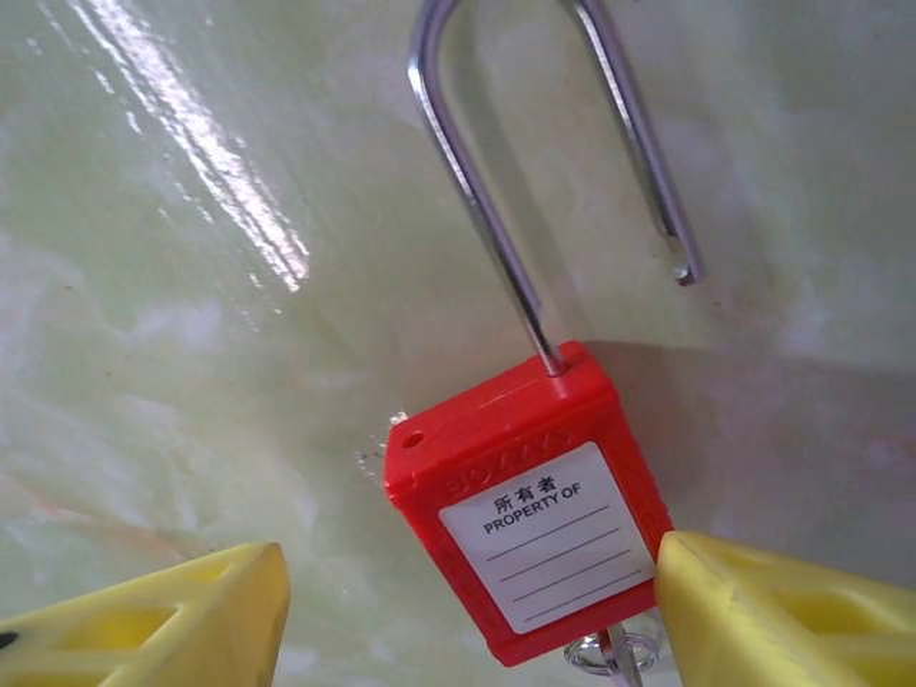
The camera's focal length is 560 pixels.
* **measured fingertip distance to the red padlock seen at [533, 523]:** 0.5 inches
